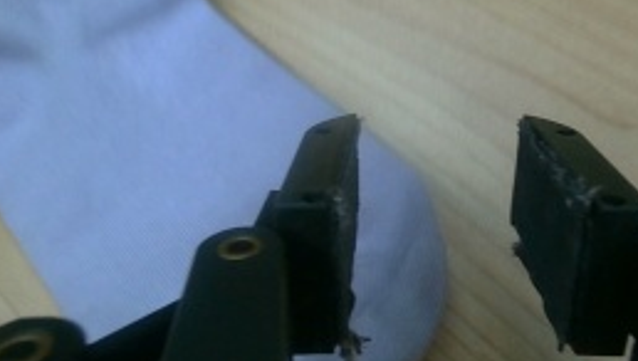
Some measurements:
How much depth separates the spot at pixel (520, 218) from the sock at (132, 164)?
6.6 centimeters more distance.
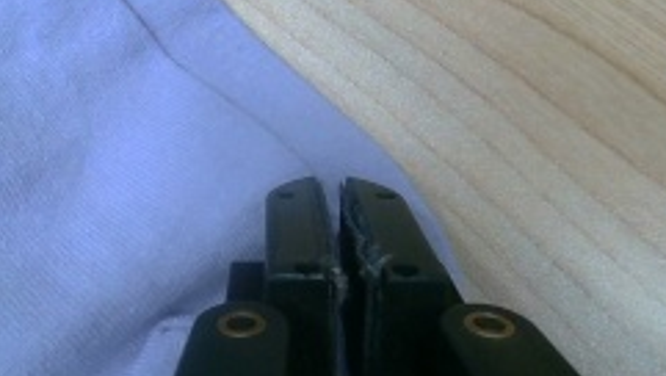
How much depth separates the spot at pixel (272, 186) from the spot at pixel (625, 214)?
2.3 centimeters more distance.
